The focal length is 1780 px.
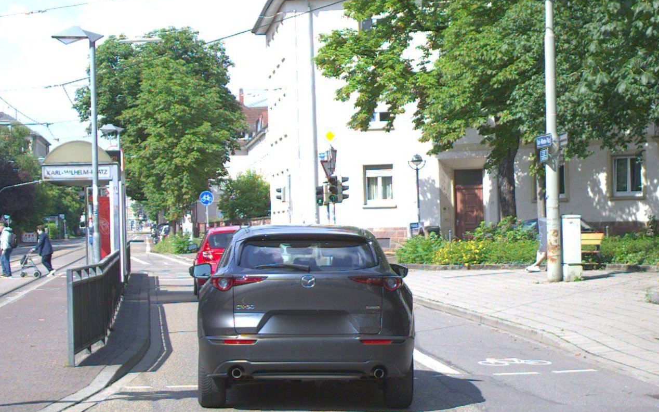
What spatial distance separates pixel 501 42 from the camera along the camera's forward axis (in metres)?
48.5

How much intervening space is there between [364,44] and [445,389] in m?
46.4

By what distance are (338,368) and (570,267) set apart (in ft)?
75.0

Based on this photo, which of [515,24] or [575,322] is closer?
[575,322]

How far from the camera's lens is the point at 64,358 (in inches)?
740

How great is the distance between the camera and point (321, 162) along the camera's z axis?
228 ft

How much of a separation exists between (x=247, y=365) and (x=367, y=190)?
55.4 m

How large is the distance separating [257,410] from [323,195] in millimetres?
54963

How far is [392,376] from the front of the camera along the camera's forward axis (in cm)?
1388

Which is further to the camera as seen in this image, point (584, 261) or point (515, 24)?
point (515, 24)

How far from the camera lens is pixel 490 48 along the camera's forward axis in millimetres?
49011

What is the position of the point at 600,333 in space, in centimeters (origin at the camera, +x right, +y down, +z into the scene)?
(343, 161, 2253)

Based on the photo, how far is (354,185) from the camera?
56.1 meters

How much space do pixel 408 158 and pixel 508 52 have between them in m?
20.6

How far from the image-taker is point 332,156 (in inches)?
2732

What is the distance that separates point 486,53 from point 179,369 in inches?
1215

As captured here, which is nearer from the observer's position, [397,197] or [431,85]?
[431,85]

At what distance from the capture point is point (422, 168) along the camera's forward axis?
68404mm

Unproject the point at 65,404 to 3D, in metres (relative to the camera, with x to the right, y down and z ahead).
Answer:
(-2.21, 1.64, 14.84)

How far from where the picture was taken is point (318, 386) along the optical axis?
14.7 meters

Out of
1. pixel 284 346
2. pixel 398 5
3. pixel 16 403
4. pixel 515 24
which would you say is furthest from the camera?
pixel 398 5

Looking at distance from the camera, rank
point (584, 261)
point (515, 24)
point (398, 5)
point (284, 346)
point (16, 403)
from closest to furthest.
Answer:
point (284, 346) < point (16, 403) < point (584, 261) < point (515, 24) < point (398, 5)

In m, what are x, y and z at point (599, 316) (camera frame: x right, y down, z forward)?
(3.81, 1.55, 25.15)
